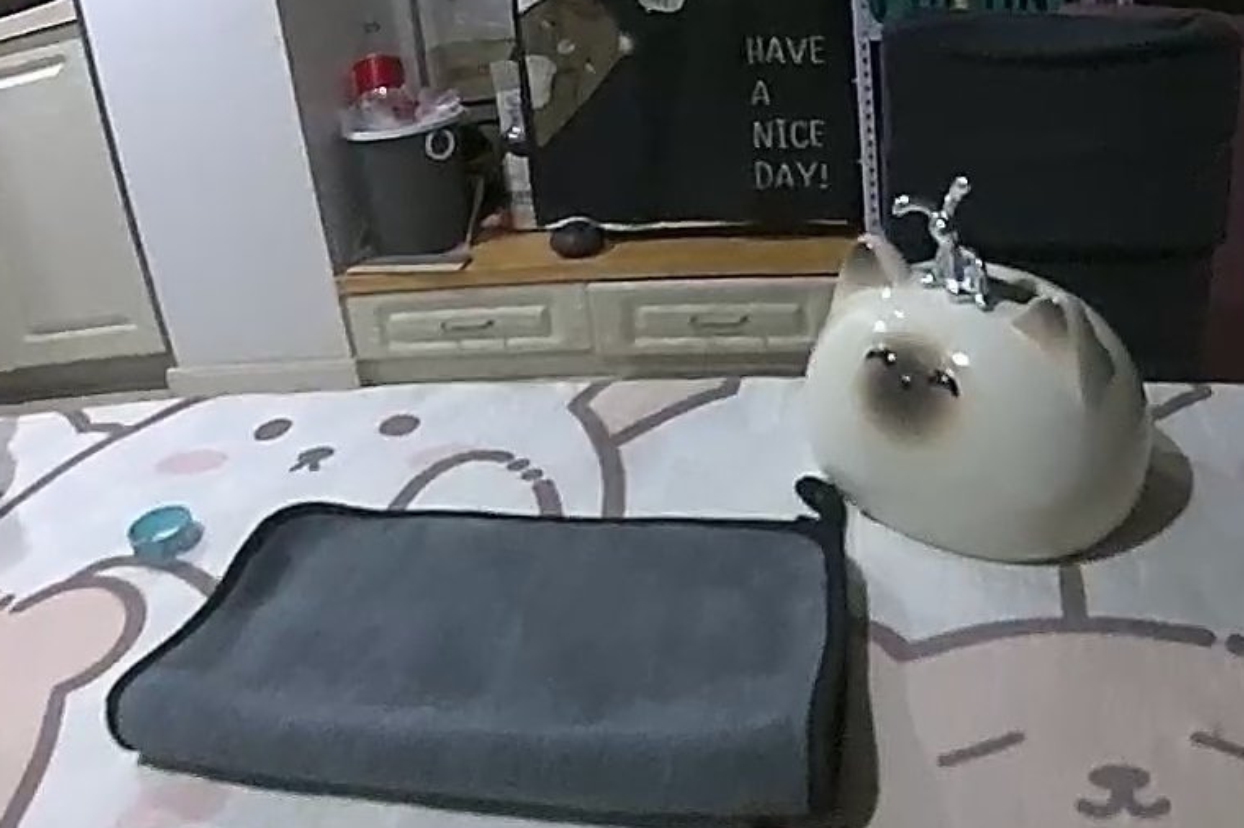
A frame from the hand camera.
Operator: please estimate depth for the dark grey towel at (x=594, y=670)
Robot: approx. 48.6 cm
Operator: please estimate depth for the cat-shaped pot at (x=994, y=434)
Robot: approx. 49.9 cm
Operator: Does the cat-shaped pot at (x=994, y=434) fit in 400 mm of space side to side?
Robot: yes
